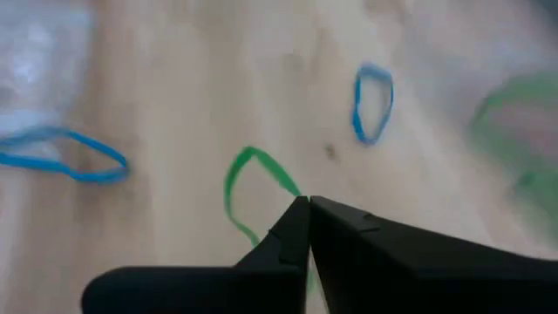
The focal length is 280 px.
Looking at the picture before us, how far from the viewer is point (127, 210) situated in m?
0.176

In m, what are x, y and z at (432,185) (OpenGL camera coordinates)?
(0.115, -0.020, -0.212)

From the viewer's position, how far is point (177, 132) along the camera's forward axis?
205mm

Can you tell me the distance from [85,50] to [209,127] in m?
0.126

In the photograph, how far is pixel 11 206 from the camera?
0.168m

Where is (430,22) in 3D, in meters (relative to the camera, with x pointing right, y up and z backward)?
(0.163, 0.149, -0.305)

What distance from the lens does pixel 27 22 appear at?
233mm

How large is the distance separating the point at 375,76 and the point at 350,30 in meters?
0.062

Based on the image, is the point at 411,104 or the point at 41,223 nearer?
the point at 41,223

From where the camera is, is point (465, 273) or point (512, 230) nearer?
point (465, 273)

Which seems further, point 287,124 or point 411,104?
point 411,104

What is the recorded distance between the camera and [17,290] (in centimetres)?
15.0

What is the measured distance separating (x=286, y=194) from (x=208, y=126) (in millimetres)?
77

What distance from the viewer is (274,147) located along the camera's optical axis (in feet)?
0.687

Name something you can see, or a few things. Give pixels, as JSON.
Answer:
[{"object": "green rubber band", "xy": [248, 194]}, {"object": "rubber bands", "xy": [373, 99]}]

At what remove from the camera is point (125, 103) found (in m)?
0.210

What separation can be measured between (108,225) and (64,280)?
3.4cm

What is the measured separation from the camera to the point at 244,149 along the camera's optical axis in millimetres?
205
